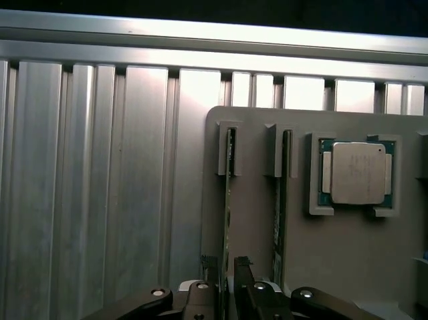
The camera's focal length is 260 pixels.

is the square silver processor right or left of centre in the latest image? Right.
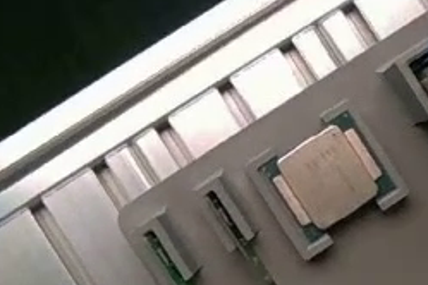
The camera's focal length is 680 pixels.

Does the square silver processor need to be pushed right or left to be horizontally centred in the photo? Left.
